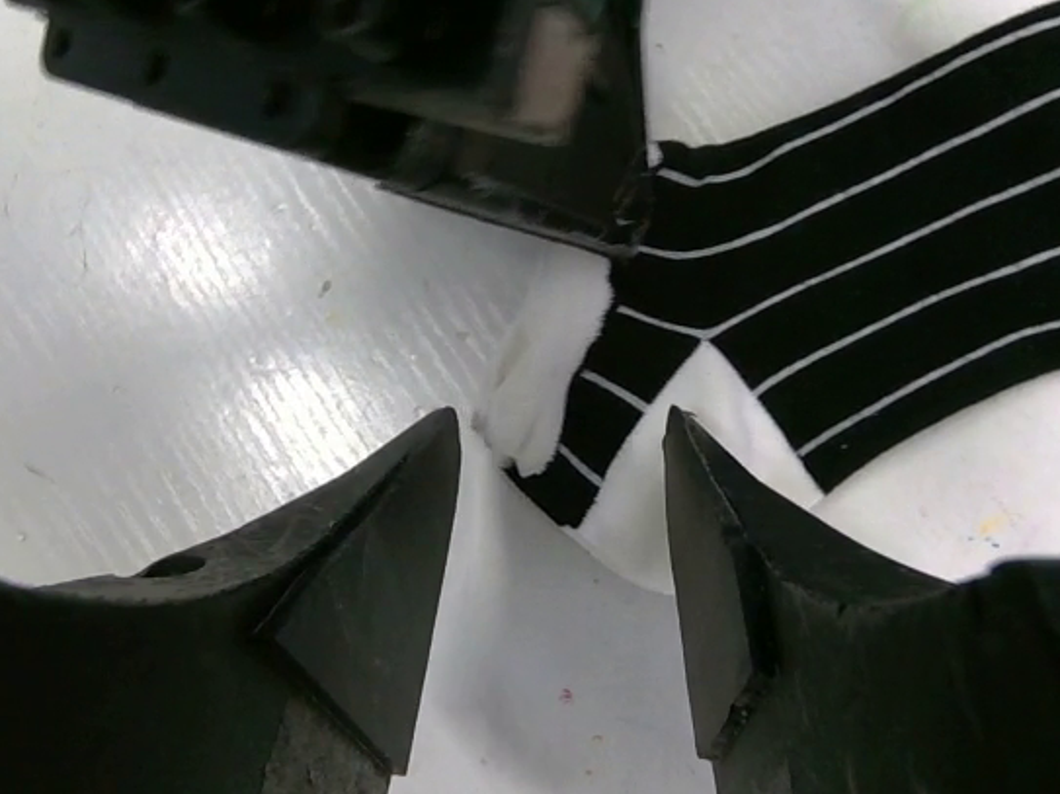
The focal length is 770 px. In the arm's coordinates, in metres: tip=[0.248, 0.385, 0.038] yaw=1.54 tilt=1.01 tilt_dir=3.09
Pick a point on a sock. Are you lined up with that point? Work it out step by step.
Sock: at (922, 283)
Going straight down, the gripper lands at: (560, 433)
Offset right in the picture ≈ 0.084 m
Offset up in the picture ≈ 0.035 m
Picture right, in the arm's axes = (cos(yaw), sin(yaw)) = (cos(1.54), sin(1.54)) = (0.031, 1.000)
Picture up, in the arm's axes = (-sin(yaw), cos(yaw)) = (-1.000, 0.031)
Move = offset right · picture right + offset up · picture up = 0.084 · (0.031, 1.000) + 0.035 · (-1.000, 0.031) = (-0.032, 0.085) m
Target = tip + move = (0.248, 0.385) + (-0.032, 0.085) = (0.216, 0.470) m
Distance to move = √((-0.032)² + 0.085²) = 0.091 m
Lined up (within 0.02 m)? 0.091 ≥ 0.02, so no
